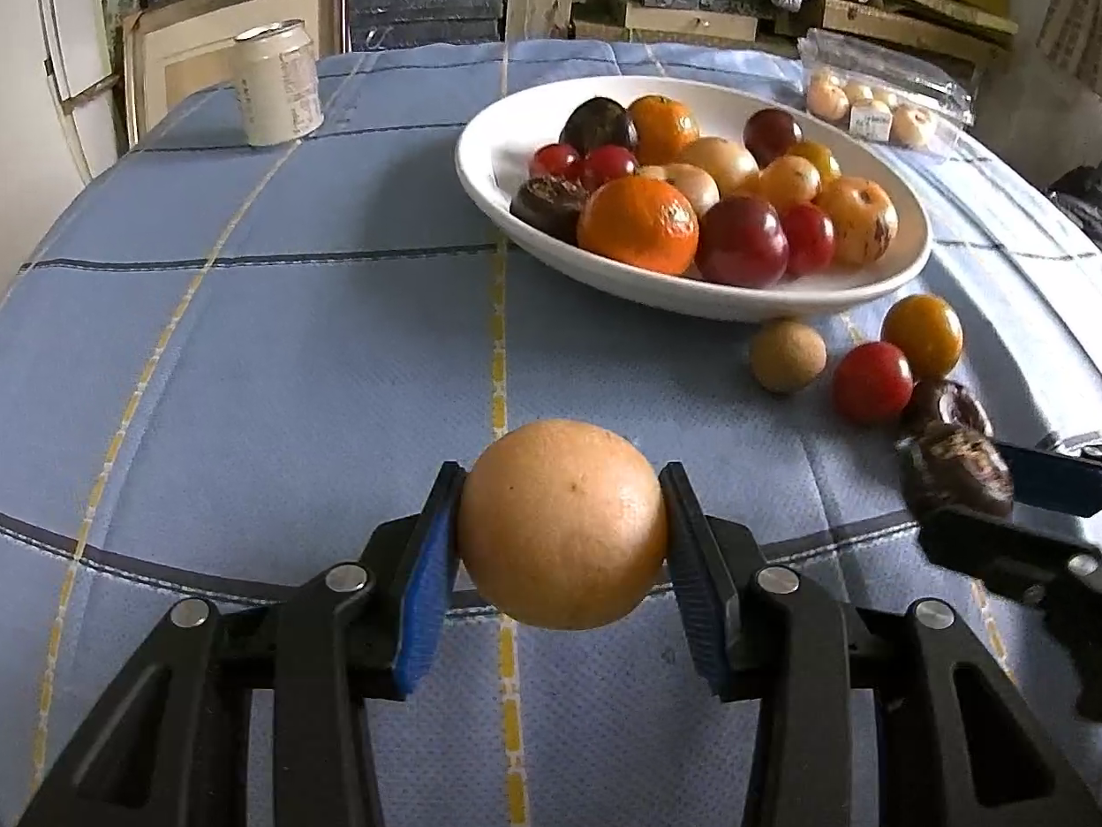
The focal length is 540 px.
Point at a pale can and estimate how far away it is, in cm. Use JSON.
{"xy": [275, 61], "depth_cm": 29.9}
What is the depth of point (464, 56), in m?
0.499
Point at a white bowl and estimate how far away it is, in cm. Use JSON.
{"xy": [495, 149], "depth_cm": 28.1}
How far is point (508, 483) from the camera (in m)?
0.099
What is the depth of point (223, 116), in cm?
39.3
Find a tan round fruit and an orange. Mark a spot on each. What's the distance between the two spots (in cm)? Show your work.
Tan round fruit: at (563, 528), depth ≈ 9.3 cm
Orange: at (637, 221), depth ≈ 18.6 cm
Difference across the image ≈ 7.9 cm
Depth difference = 18.6 − 9.3 = 9.3 cm
Total distance = √(difference across the image² + depth difference²) = √(7.9² + 9.3²) = 12.2 cm
